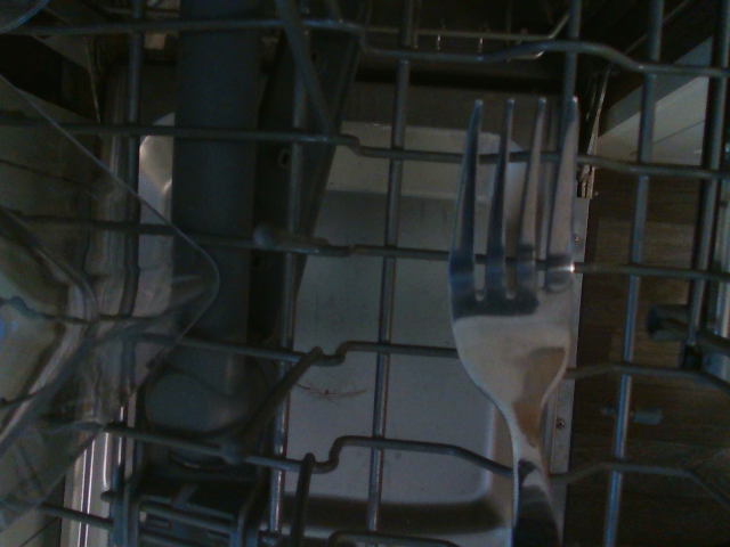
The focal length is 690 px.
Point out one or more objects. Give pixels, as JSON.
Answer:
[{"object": "wire grid", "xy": [376, 446]}, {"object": "shiny silver fork", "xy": [513, 331]}]

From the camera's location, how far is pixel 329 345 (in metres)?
0.577

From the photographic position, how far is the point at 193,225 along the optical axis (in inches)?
8.45

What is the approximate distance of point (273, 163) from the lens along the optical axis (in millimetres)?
241

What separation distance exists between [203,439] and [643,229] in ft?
0.515

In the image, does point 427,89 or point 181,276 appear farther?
point 427,89

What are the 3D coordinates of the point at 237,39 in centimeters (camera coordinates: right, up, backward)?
(-3.8, 6.8, -20.7)

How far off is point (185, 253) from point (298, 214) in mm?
39

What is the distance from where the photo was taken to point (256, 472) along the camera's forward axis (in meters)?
0.237

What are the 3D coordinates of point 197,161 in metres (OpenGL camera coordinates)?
(-0.052, 0.032, -0.212)

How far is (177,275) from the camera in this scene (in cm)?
21.6

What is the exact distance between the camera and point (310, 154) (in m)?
0.230

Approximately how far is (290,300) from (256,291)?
0.044 m

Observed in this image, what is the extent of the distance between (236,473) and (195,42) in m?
0.142

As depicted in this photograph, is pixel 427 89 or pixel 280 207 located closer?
pixel 280 207

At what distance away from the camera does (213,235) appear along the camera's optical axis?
8.34 inches

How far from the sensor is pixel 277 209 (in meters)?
0.240
